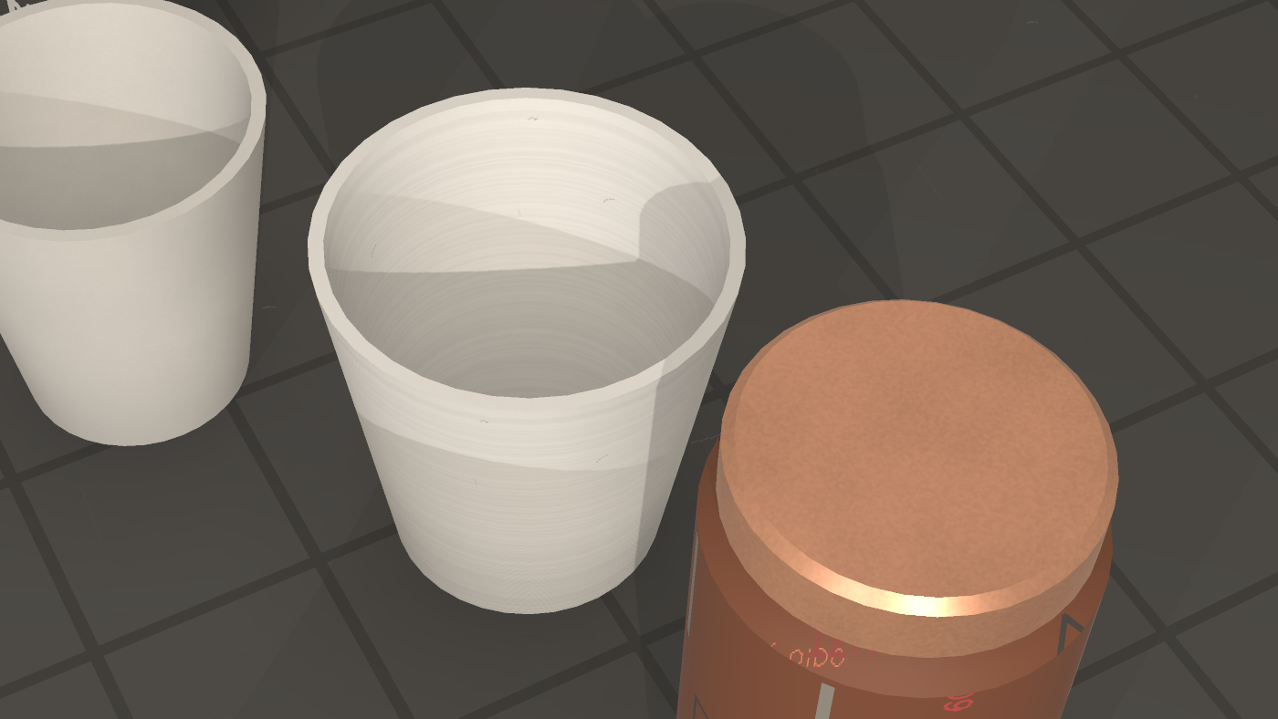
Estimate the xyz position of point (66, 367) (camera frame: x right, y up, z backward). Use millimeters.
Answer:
(-122, -2, -485)

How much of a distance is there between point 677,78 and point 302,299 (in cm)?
12.0

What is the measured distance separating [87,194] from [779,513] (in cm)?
24.0

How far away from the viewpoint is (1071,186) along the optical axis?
22.59 inches

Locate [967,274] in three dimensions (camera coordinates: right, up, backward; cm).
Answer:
(8.0, 2.1, -55.4)

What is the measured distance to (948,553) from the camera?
0.334m

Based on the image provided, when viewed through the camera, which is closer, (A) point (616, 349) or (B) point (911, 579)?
(B) point (911, 579)

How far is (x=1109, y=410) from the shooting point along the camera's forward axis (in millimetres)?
528

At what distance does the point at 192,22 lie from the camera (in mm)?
484

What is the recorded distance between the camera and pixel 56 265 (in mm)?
450

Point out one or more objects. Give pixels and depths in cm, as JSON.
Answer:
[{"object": "cup", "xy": [527, 304], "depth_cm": 50.1}]

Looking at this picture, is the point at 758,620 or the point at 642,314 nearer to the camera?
the point at 758,620

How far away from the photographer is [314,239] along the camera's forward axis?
437 mm

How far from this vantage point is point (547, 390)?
0.517m

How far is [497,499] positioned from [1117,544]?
0.483ft

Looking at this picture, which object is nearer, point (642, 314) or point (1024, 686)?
point (1024, 686)

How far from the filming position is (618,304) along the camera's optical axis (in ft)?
1.617

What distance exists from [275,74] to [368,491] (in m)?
0.137
